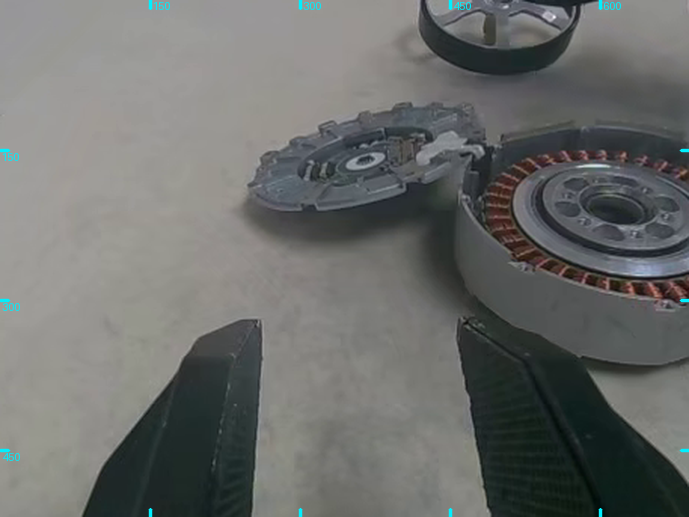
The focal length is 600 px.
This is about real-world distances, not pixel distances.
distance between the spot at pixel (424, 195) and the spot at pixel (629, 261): 3 inches
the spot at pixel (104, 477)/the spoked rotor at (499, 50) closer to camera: the spot at pixel (104, 477)
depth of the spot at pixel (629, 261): 6 inches
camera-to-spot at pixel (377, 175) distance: 7 inches
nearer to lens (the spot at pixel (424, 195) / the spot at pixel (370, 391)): the spot at pixel (370, 391)
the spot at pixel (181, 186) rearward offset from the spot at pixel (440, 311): 2 inches
